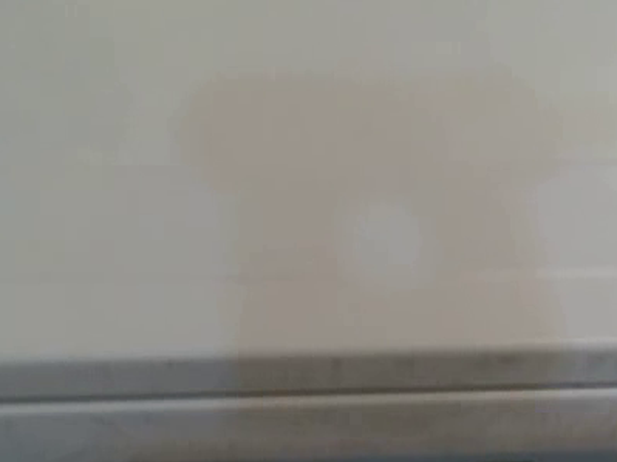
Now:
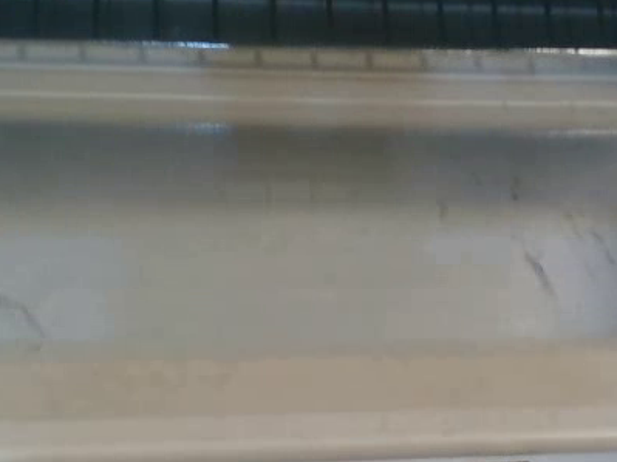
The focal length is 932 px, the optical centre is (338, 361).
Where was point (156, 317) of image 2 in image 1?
out of view
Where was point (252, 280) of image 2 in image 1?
out of view
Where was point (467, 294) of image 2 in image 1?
out of view
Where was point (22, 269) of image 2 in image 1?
out of view
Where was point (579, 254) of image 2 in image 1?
out of view
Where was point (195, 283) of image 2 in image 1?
out of view
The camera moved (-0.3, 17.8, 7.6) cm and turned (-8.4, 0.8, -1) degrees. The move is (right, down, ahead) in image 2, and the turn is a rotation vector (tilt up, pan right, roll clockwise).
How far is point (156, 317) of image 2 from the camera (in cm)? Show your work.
Match in image 1: out of view, so can't triangulate
Depth by eye ≈ 36.9 cm
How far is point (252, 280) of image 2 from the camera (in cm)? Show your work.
Match in image 1: out of view, so can't triangulate
Depth by eye ≈ 38.0 cm
